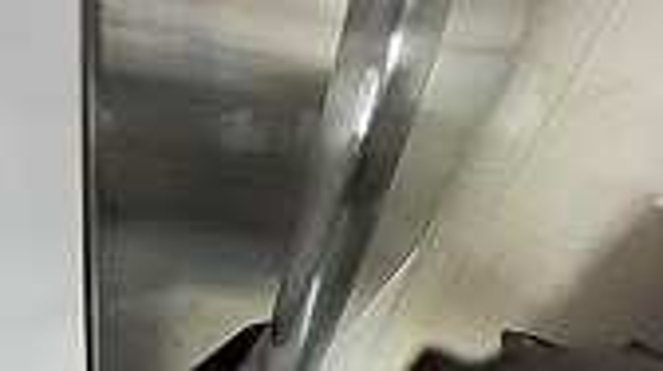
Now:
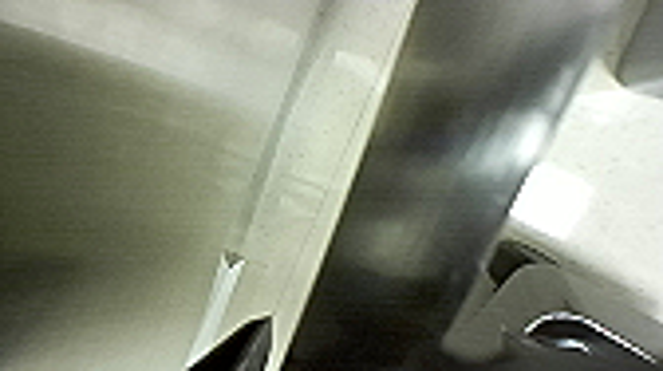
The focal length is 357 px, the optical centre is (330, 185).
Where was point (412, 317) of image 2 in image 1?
moved
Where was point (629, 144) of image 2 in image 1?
out of view
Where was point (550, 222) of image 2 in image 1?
out of view
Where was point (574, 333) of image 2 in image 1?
out of view
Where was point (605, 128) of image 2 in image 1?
out of view
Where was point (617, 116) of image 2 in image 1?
out of view
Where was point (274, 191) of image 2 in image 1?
[452, 185]
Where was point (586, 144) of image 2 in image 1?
out of view
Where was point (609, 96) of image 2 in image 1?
out of view
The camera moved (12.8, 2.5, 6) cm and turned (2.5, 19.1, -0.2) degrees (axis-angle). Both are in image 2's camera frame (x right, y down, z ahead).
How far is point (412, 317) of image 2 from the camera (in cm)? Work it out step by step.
In image 1: it moved, so can't triangulate
Depth by eye ≈ 11.7 cm
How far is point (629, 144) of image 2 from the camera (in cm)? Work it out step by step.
In image 1: out of view, so can't triangulate
Depth by eye ≈ 62.9 cm
